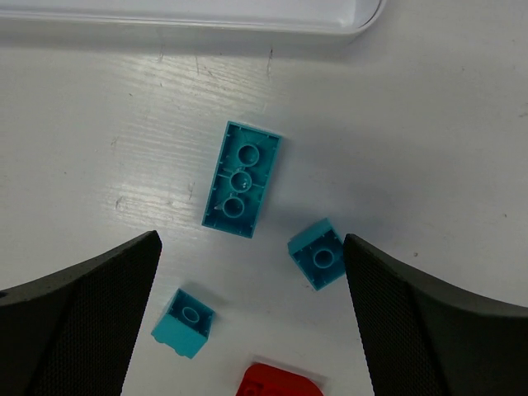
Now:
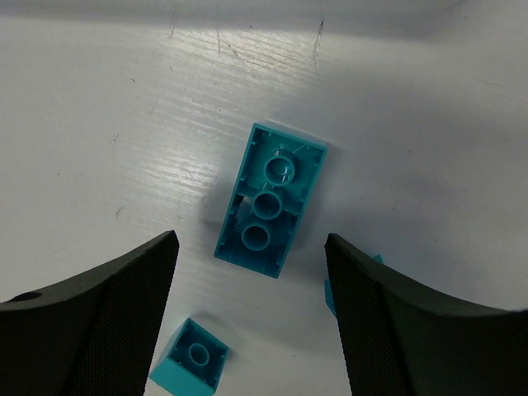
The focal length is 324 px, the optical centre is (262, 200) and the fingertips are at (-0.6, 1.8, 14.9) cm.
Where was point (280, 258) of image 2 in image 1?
[253, 222]
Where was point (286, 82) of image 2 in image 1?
[248, 92]
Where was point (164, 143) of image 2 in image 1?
[156, 143]
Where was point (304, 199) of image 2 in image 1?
[267, 174]
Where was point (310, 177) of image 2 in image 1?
[271, 159]
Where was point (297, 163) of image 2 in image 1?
[260, 150]
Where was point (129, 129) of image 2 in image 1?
[126, 132]
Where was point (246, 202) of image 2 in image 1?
[224, 181]
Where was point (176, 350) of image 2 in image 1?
[172, 309]
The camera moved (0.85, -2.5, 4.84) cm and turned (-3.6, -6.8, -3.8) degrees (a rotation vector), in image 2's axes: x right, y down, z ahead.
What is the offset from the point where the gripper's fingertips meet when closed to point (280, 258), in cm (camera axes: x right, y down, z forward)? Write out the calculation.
Match in image 1: (253, 222)
Lens distortion: small
Corrected for the turn = (253, 222) rotated by (3.6, 6.8, 3.8) degrees = (291, 202)
Shift in y = 202 - 258 = -56 px
Pixels from centre = 202 - 200 = 2 px
Depth = (focal length * move down - pixels from centre * move ahead) / shift = (324 * (-2.5) - 2 * 4.84) / (-56) = (-810 - 9.68) / (-56) = -819.68 / (-56) = 14.6 cm
Right of the camera = (x - centre x) * depth / focal length = (280 - 262) * 14.6 / 324 = 0.8 cm
Down from the camera = (y - centre y) * depth / focal length = (258 - 200) * 14.6 / 324 = 2.6 cm
From the fingertips = (right, down, depth) - fingertips = (0.8, 2.6, 14.6) - (-0.6, 1.8, 14.9) = (1.4, 0.8, -0.3) cm
Between the fingers? yes
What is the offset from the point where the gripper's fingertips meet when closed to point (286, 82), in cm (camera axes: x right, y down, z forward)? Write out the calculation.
Match in image 1: (248, 92)
Lens distortion: small
Corrected for the turn = (248, 92) rotated by (3.6, 6.8, 3.8) degrees = (295, 69)
Shift in y = 69 - 82 = -13 px
Pixels from centre = 69 - 200 = -131 px
Depth = (focal length * move down - pixels from centre * move ahead) / shift = (324 * (-2.5) - (-131) * 4.84) / (-13) = (-810 - (-634.04)) / (-13) = -175.96 / (-13) = 13.5 cm
Right of the camera = (x - centre x) * depth / focal length = (286 - 262) * 13.5 / 324 = 1.0 cm
Down from the camera = (y - centre y) * depth / focal length = (82 - 200) * 13.5 / 324 = -4.9 cm
From the fingertips = (right, down, depth) - fingertips = (1.0, -4.9, 13.5) - (-0.6, 1.8, 14.9) = (1.6, -6.7, -1.4) cm
Between the fingers? no
